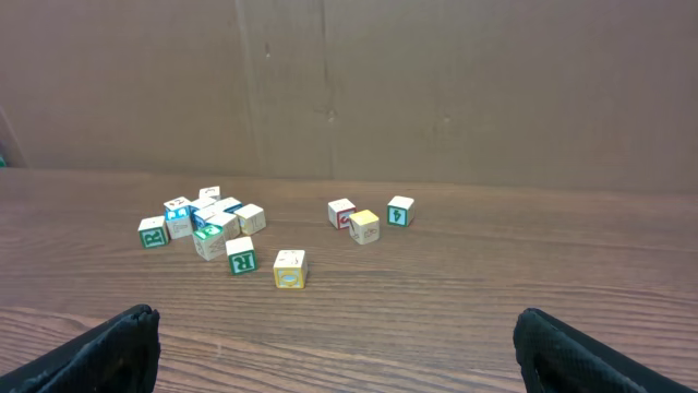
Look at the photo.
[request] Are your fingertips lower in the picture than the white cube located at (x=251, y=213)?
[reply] yes
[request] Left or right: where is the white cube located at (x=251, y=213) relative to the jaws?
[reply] left
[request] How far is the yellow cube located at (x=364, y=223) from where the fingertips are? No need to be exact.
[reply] 35 centimetres
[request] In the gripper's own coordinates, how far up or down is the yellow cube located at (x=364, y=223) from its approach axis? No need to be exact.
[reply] down: 14 centimetres
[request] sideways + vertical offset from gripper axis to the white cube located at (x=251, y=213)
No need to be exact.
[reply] left: 13 centimetres, then down: 15 centimetres
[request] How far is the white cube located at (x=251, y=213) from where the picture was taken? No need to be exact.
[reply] 48 centimetres
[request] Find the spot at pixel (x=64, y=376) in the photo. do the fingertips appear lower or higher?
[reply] higher
